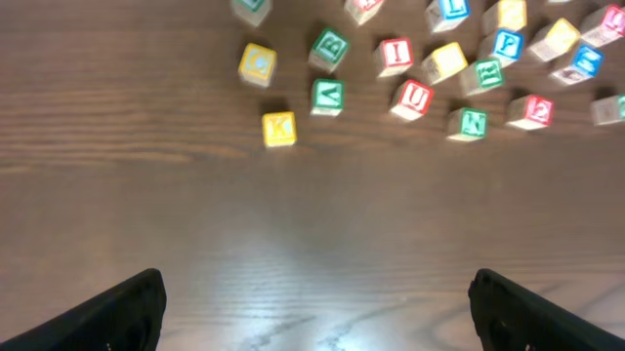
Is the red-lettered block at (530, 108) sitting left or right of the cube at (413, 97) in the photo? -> right
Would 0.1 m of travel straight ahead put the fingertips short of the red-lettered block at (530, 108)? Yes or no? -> Yes
